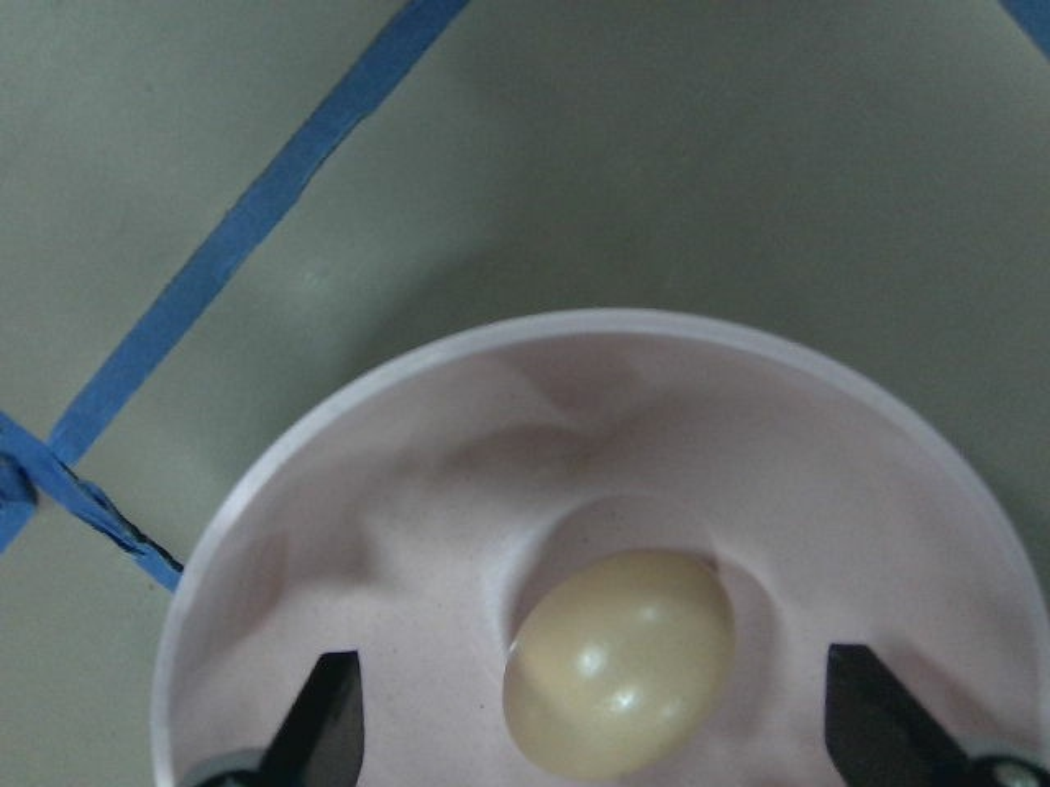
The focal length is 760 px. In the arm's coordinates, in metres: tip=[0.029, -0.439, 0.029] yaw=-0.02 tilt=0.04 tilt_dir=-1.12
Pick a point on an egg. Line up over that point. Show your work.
Egg: at (620, 655)
Going straight down, the gripper lands at: (588, 666)
Error right in the picture ≈ 0.007 m
Error up in the picture ≈ 0.002 m
Picture right, in the arm's axes = (cos(yaw), sin(yaw)) = (cos(-0.02), sin(-0.02)) = (1.000, -0.020)
Picture up, in the arm's axes = (-sin(yaw), cos(yaw)) = (0.020, 1.000)
Move = error right * picture right + error up * picture up = 0.007 * (1.000, -0.020) + 0.002 * (0.020, 1.000) = (0.007, 0.002) m
Goal = tip + move = (0.029, -0.439) + (0.007, 0.002) = (0.036, -0.437) m
Distance to move = sqrt(0.007^2 + 0.002^2) = 0.007 m
Lined up before the move (within 0.02 m)? 0.007 < 0.02, so yes
